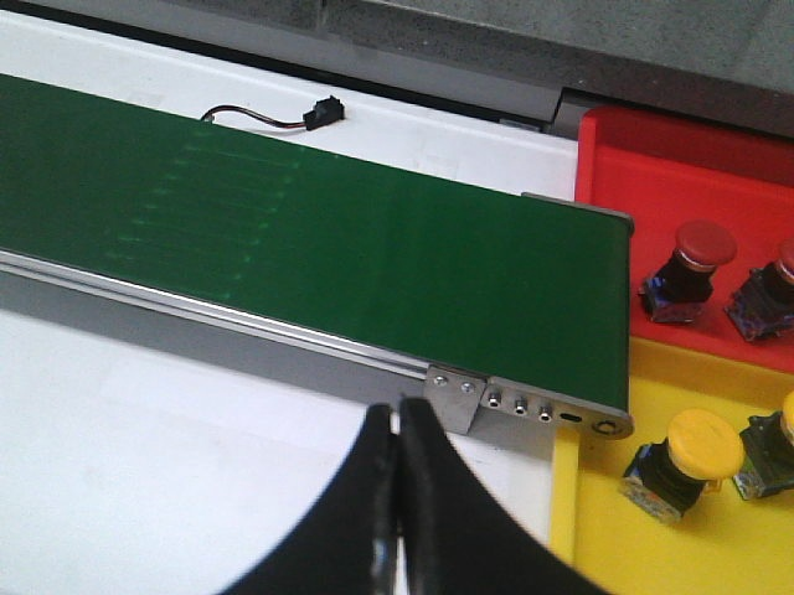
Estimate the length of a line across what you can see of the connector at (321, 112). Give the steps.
Real size ≈ 3.9 cm
Endpoints: (304, 121), (342, 104)
Size in the image = sqrt((342 - 304)^2 + (121 - 104)^2) = 42 px
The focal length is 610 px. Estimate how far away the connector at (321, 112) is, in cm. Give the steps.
Depth = focal length * real size / size in the image = 610 * 3.9 / 42 = 56.6 cm
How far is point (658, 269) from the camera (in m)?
0.44
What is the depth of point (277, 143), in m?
0.44
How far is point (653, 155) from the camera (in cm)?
56.7
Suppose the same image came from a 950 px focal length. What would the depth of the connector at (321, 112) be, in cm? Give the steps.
Depth = focal length * real size / size in the image = 950 * 3.9 / 42 = 88.2 cm
